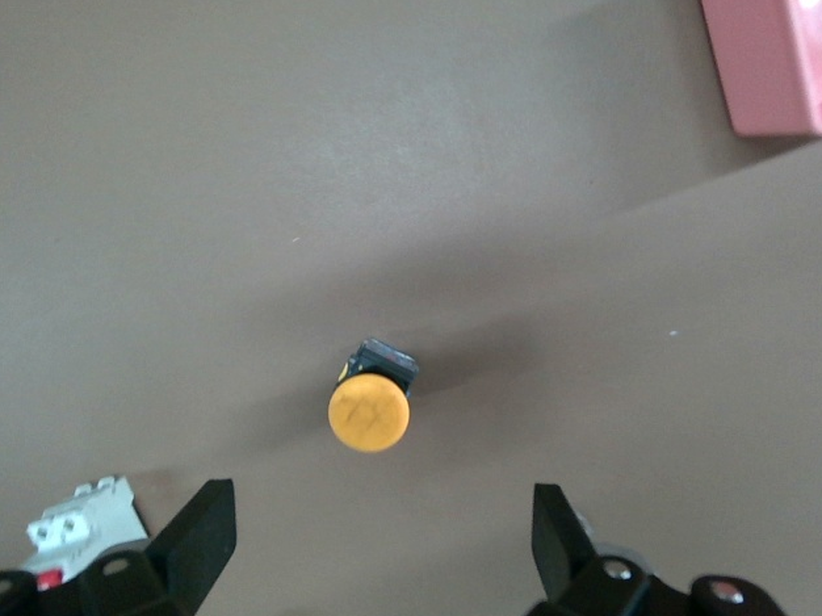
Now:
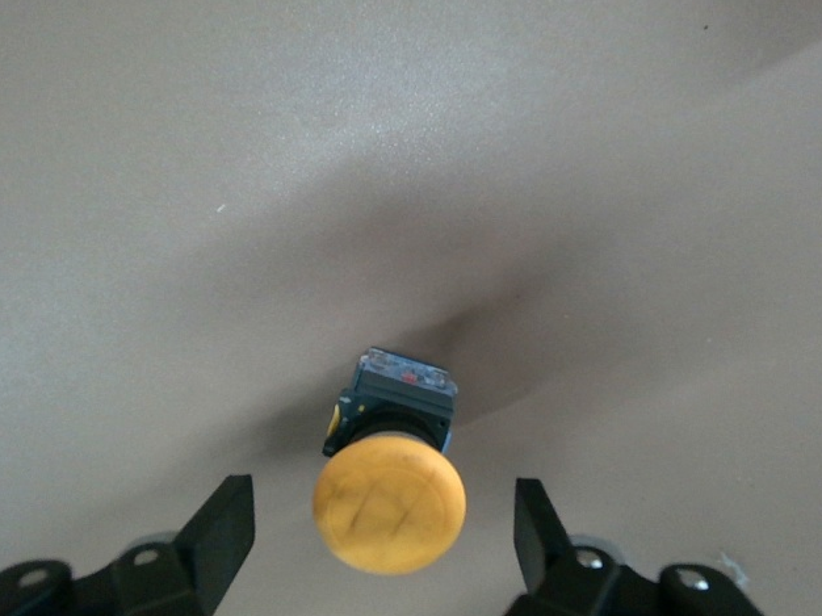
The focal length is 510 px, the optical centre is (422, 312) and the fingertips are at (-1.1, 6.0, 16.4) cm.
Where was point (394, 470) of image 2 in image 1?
[374, 392]
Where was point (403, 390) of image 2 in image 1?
[386, 363]
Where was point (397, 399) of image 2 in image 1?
[382, 366]
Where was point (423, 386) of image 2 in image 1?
[398, 363]
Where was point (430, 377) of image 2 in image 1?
[403, 360]
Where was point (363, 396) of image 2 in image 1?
[362, 360]
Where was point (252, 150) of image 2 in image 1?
[319, 209]
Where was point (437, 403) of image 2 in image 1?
[405, 373]
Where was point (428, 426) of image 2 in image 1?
[397, 383]
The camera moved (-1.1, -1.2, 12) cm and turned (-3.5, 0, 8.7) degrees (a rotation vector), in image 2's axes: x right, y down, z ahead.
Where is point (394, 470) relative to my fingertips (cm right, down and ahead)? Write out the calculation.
Same point in image 1: (374, 392)
Lens distortion: small
Without the rotation = (374, 392) rotated by (3.5, 0, -8.7) degrees = (385, 367)
Parallax in y = 367 - 470 = -103 px
Pixels from centre = 367 - 312 = 55 px
Depth = (focal length * move down - pixels from centre * move ahead) / parallax = (510 * (-1.2) - 55 * 12) / (-103) = (-612 - 660) / (-103) = -1272 / (-103) = 12.3 cm
Right of the camera = (x - centre x) * depth / focal length = (394 - 422) * 12.3 / 510 = -0.7 cm
Down from the camera = (y - centre y) * depth / focal length = (470 - 312) * 12.3 / 510 = 3.8 cm
Offset = (right, down, depth) - fingertips = (-0.7, 3.8, 12.3) - (-1.1, 6.0, 16.4) = (0.4, -2.2, -4.1) cm
Would the fingertips close on that exact spot? no
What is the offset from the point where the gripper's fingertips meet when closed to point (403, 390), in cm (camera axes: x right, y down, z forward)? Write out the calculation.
Same point in image 1: (386, 363)
Lens distortion: small
Without the rotation = (386, 363) rotated by (3.5, 0, -8.7) degrees = (392, 337)
Parallax in y = 337 - 390 = -53 px
Pixels from centre = 337 - 312 = 25 px
Depth = (focal length * move down - pixels from centre * move ahead) / parallax = (510 * (-1.2) - 25 * 12) / (-53) = (-612 - 300) / (-53) = -912 / (-53) = 17.2 cm
Right of the camera = (x - centre x) * depth / focal length = (403 - 422) * 17.2 / 510 = -0.6 cm
Down from the camera = (y - centre y) * depth / focal length = (390 - 312) * 17.2 / 510 = 2.6 cm
Offset = (right, down, depth) - fingertips = (-0.6, 2.6, 17.2) - (-1.1, 6.0, 16.4) = (0.5, -3.4, 0.8) cm
Would the fingertips close on that exact spot? no
